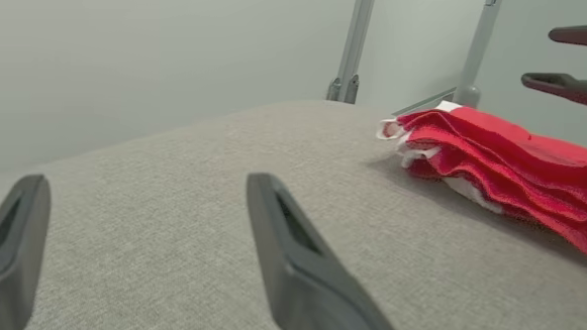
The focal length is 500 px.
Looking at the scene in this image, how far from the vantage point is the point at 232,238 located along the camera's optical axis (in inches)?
10.64

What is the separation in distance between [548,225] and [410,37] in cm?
111.6

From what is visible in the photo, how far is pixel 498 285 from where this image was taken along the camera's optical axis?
11.11 inches

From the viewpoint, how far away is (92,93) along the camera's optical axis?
26.72 inches

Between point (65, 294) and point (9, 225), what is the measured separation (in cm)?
14.1

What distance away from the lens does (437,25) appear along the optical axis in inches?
58.91

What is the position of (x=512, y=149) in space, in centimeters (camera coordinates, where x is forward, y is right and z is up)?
(33.7, 12.7, 0.9)

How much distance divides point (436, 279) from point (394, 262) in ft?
0.067

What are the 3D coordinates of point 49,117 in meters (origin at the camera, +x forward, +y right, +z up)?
(0.635, -0.333, 0.066)

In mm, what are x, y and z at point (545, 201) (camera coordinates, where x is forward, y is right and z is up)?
(328, 140, -21)

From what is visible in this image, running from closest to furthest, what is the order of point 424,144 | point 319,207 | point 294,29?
point 319,207 → point 424,144 → point 294,29

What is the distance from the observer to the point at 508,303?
10.60 inches

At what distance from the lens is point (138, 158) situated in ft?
1.179

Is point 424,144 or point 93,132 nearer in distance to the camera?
point 424,144

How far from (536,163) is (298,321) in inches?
11.12

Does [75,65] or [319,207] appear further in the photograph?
[75,65]

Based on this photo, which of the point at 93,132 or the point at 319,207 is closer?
the point at 319,207

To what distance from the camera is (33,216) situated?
0.081m

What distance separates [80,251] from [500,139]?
0.843ft

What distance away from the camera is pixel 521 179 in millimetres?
336

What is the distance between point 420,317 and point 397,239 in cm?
6.5

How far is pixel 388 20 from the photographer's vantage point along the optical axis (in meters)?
1.264

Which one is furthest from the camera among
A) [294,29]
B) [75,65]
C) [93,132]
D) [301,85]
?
[301,85]
